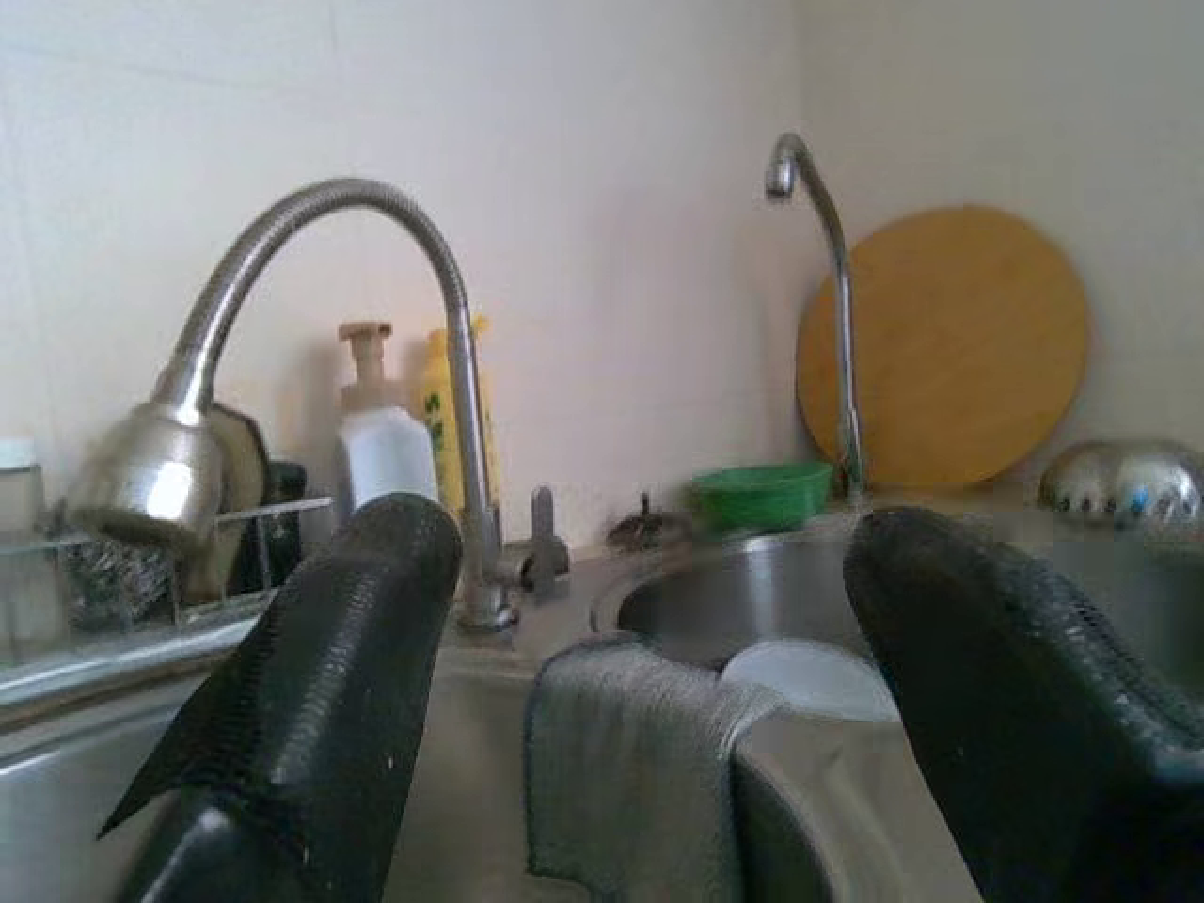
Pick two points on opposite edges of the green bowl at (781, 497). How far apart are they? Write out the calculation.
True span ~ 12.4 cm
Edge pixels: (694, 505), (829, 493)
Span in the image = sqrt((829 - 694)**2 + (505 - 493)**2) = 136 px
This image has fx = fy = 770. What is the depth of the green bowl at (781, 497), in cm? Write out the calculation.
Depth = focal length * true span / span in the image = 770 * 12.4 / 136 = 70.2 cm
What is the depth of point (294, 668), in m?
0.06
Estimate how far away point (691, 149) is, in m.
0.78
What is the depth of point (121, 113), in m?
0.46
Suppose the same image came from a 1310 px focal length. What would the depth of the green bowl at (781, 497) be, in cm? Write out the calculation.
Depth = focal length * true span / span in the image = 1310 * 12.4 / 136 = 119.4 cm
